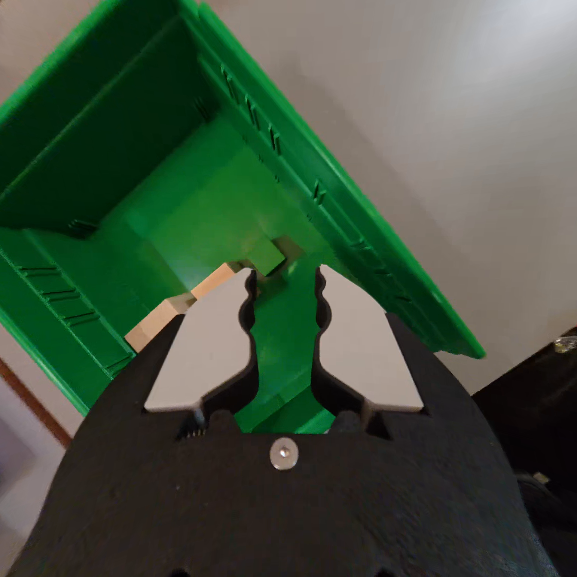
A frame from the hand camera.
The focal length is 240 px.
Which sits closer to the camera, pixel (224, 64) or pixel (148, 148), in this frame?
pixel (224, 64)
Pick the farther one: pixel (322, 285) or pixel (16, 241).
pixel (16, 241)
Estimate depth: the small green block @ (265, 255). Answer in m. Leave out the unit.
0.209
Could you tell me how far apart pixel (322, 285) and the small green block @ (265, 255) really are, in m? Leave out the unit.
0.108
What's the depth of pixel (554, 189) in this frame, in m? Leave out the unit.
0.218
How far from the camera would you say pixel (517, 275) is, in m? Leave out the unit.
0.226
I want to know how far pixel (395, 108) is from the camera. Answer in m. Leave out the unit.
0.220
